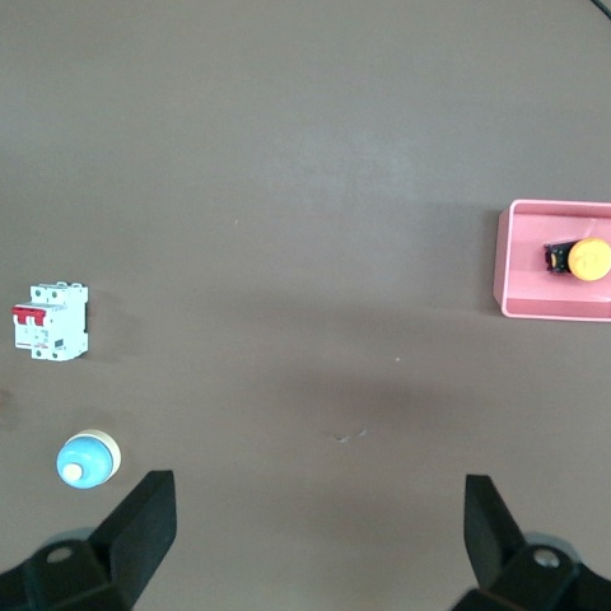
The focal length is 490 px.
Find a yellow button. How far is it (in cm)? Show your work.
Location: (589, 255)
Edge pixels: (590, 238), (590, 280)
Size in pixels = 280 - 238 = 42 px
True size ≈ 3.8 cm
Distance from the camera = focal length * true size / size in pixels = 490 * 3.8 / 42 = 44.3 cm
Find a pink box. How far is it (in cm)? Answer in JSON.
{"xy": [527, 292], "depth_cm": 52.6}
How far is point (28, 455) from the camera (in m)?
0.58
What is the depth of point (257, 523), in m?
0.58
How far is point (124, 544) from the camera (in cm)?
11.6
